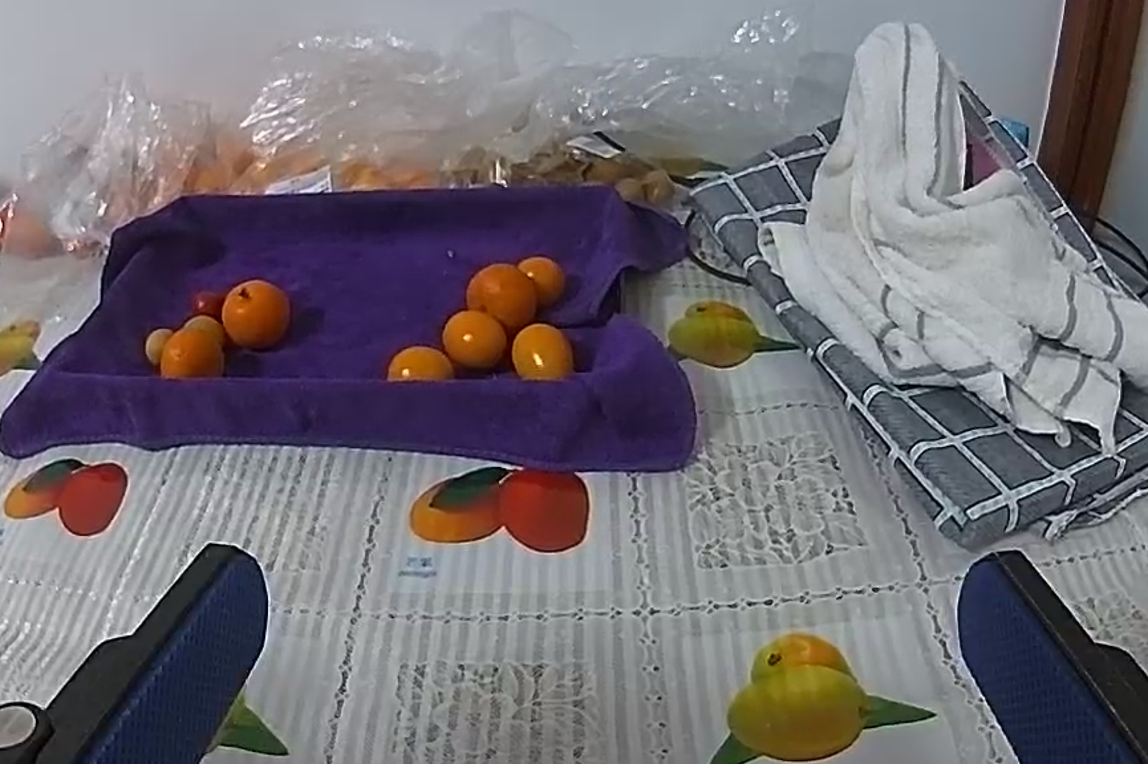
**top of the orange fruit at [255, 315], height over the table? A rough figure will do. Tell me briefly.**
It reaches 0.04 m.

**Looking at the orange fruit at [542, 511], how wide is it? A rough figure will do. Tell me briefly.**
0.04 m or so.

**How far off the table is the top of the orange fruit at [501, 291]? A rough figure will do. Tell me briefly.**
It reaches 0.04 m.

